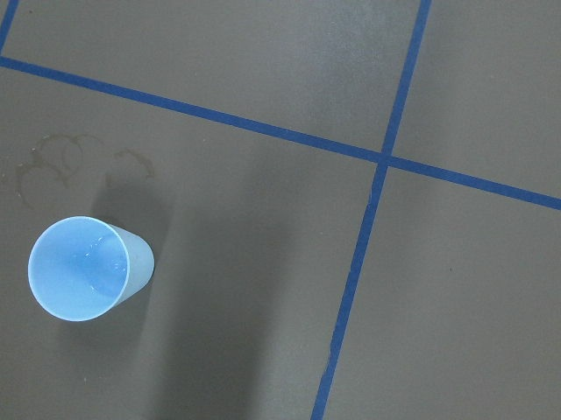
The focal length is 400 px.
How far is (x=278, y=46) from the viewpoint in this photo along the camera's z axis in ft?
1.288

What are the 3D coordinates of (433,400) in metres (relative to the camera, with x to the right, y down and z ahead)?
(0.136, 0.171, 0.360)

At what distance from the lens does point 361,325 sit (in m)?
0.368

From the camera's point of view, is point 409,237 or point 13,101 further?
point 13,101

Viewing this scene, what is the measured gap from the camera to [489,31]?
1.265ft

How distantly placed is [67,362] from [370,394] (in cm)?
28.0

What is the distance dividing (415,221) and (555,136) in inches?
6.01

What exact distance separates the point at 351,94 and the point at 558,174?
0.204m

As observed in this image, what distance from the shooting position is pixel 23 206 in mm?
390

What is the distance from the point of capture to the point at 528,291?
0.364 meters

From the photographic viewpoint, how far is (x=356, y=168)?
0.380m

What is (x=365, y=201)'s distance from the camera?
1.236ft

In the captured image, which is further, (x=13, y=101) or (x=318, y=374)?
(x=13, y=101)

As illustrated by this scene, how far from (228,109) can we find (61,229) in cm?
18.0

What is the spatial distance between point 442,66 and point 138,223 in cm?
32.5

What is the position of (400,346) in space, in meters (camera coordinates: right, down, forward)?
(0.108, 0.125, 0.365)

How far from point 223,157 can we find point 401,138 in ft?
0.555

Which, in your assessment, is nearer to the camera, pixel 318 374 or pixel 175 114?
pixel 318 374

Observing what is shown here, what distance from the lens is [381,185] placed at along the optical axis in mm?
378

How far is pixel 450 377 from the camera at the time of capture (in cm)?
36.0

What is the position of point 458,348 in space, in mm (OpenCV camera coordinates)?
(159, 126, 362)
